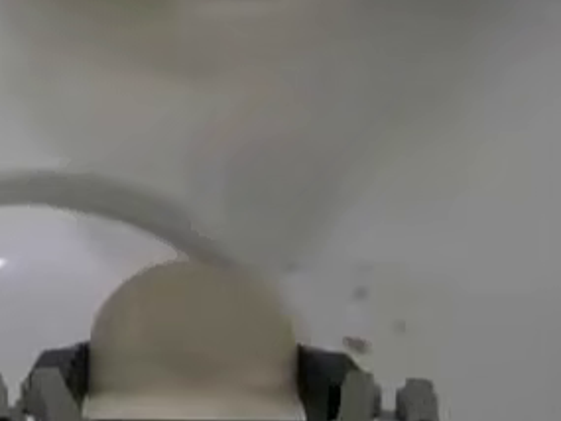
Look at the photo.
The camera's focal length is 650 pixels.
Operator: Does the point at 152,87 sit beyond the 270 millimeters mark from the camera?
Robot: yes
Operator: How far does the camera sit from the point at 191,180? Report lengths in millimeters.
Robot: 389 millimeters
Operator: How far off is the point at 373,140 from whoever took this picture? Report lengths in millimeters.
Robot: 433 millimeters
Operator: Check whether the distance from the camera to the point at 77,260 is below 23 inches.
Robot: yes
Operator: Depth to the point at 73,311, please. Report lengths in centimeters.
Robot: 34.6 centimeters
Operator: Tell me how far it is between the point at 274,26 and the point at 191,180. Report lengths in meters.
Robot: 0.117 meters
